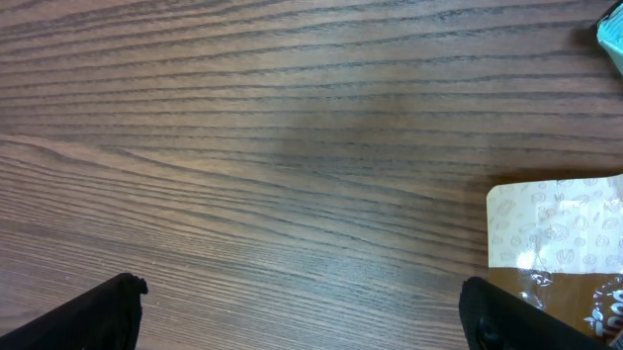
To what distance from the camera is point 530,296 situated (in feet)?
0.511

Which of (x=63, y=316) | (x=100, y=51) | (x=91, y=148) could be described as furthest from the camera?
(x=91, y=148)

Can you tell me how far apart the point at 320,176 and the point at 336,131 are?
28 millimetres

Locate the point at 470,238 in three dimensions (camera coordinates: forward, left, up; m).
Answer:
(0.180, -0.089, -0.036)

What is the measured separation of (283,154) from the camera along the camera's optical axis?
18.6 centimetres

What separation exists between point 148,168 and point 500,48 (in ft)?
0.689

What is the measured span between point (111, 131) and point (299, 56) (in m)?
0.133

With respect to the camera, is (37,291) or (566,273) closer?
(566,273)

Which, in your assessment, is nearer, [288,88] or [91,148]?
[288,88]

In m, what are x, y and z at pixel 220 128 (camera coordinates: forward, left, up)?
(0.189, 0.054, 0.028)

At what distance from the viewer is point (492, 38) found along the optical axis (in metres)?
0.147

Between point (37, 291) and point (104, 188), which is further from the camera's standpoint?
point (37, 291)

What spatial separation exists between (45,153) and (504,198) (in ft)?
0.938

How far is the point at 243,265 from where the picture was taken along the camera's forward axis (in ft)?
0.716

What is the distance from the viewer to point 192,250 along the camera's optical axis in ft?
0.733

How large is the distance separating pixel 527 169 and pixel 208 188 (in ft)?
0.592

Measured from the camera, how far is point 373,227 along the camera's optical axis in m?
0.190

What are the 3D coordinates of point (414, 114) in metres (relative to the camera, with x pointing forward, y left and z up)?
(0.164, -0.053, 0.031)

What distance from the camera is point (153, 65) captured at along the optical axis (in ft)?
0.604

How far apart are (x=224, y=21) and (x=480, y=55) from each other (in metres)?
0.128

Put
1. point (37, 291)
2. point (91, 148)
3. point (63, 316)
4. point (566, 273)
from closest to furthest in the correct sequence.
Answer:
point (63, 316), point (566, 273), point (91, 148), point (37, 291)

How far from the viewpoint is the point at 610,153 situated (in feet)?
0.499

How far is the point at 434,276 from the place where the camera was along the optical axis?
7.56 inches
